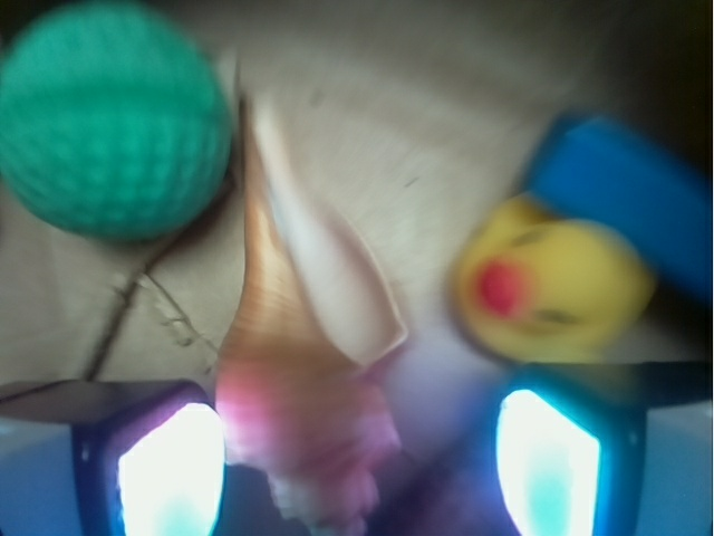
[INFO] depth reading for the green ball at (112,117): 7.9cm
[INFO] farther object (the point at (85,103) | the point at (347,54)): the point at (347,54)
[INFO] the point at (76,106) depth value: 7.7cm
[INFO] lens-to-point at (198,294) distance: 11.5cm
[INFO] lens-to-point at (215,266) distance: 11.6cm
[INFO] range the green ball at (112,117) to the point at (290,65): 5.9cm
